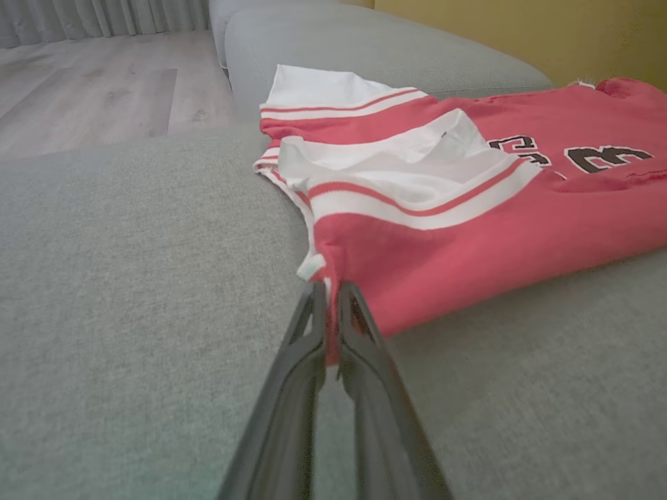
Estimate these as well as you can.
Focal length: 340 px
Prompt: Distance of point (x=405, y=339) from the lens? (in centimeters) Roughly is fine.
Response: 13

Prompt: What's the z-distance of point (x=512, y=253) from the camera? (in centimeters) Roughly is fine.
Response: 14

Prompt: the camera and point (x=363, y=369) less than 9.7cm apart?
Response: Yes

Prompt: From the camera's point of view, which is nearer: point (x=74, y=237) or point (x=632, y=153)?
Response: point (x=74, y=237)

